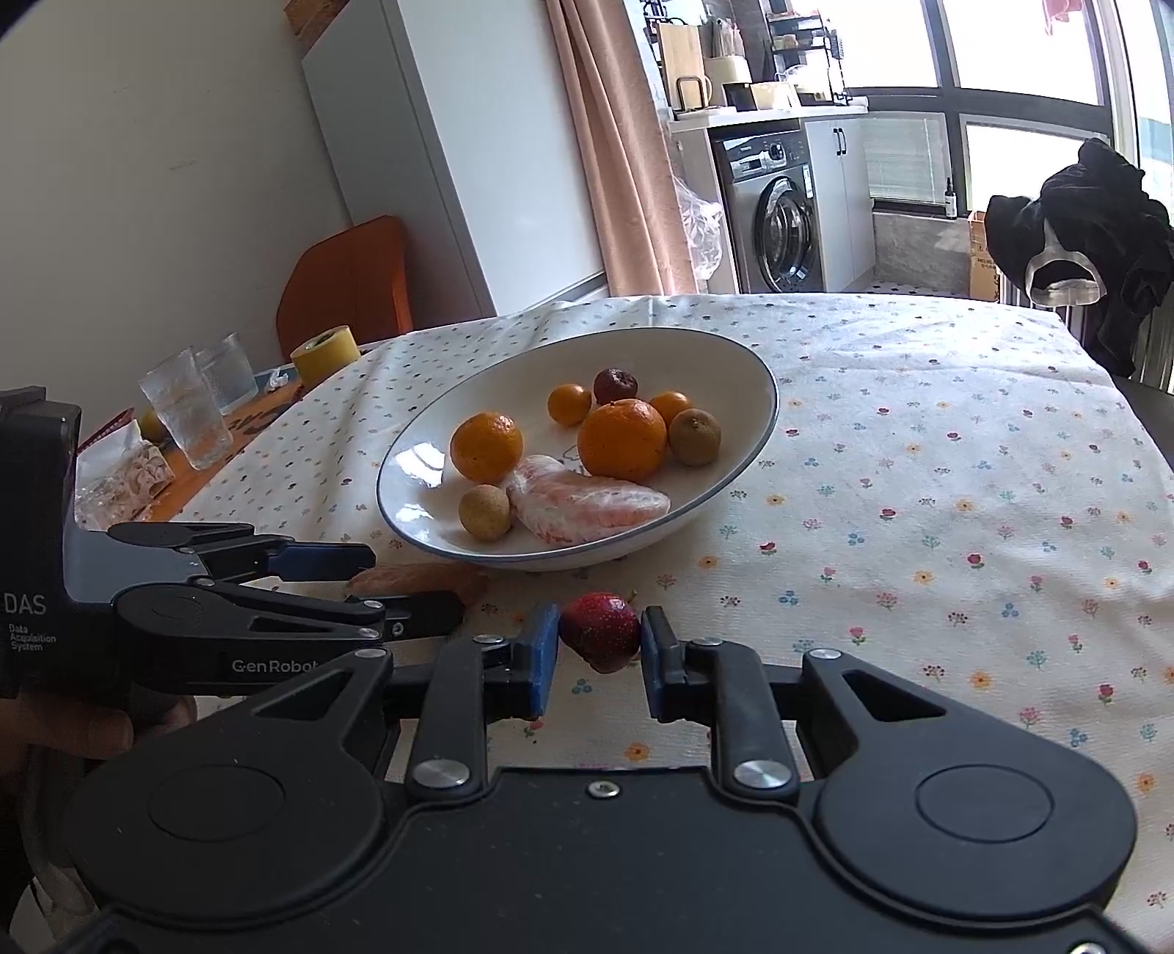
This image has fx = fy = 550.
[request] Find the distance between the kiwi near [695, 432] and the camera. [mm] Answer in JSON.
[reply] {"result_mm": 251}
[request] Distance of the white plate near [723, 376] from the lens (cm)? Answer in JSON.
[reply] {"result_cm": 29}
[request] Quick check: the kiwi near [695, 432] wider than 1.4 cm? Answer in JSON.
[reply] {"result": true}
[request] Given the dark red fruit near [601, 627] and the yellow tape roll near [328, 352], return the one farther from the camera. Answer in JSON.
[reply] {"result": "yellow tape roll"}
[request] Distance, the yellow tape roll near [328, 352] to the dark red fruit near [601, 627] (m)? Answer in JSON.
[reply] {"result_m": 0.55}
